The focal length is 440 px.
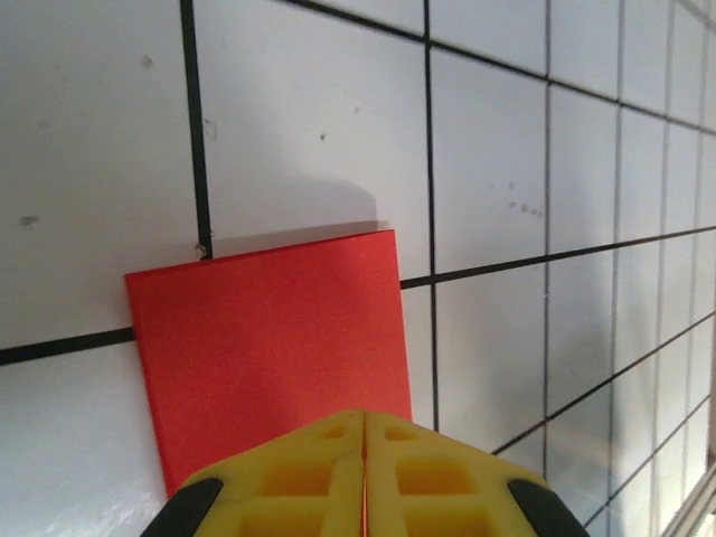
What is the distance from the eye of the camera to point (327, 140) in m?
0.155

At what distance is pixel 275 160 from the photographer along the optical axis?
0.469 ft

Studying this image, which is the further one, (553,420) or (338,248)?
(553,420)

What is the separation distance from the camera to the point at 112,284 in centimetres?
11.6

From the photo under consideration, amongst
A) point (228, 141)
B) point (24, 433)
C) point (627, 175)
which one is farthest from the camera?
point (627, 175)

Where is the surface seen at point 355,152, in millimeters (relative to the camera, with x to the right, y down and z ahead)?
(0, -44, 163)

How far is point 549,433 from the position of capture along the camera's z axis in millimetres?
274

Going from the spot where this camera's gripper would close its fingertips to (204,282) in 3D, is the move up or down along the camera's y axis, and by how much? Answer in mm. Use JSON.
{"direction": "up", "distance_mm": 31}

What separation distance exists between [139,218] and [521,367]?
21.0 centimetres

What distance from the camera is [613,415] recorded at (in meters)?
0.339

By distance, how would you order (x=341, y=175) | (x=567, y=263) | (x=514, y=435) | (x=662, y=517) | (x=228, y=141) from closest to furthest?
(x=228, y=141), (x=341, y=175), (x=514, y=435), (x=567, y=263), (x=662, y=517)

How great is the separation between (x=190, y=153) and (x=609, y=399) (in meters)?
0.340

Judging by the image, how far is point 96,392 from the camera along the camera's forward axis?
11.5 centimetres

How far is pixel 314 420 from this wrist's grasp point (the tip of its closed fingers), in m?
0.058

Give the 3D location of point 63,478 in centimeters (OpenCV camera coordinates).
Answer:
(-7.4, 5.3, 11.1)

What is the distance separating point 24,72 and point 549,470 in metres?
0.317

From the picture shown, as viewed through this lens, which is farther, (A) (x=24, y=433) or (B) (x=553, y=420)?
(B) (x=553, y=420)

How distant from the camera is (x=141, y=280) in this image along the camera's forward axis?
112mm

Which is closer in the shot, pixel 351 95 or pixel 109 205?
pixel 109 205

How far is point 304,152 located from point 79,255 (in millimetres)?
75

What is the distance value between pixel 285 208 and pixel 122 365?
67 mm

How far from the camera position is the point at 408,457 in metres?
0.071

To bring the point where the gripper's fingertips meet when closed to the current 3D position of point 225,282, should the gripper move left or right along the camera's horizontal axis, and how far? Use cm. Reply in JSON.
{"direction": "left", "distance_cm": 3.8}

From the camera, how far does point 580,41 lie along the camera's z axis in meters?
0.265

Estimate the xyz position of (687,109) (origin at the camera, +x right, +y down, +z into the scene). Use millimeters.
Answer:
(305, -149, 402)

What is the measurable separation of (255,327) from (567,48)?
0.809 feet

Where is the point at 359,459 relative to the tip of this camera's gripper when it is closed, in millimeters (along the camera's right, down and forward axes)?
(-1, -4, -24)
